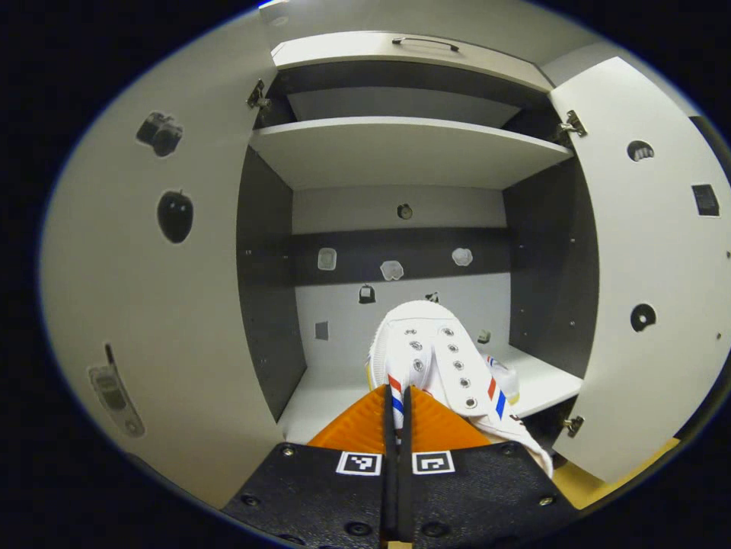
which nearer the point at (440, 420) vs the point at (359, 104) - The point at (440, 420)
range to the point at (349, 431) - 82 millimeters
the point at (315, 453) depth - 60 millimeters
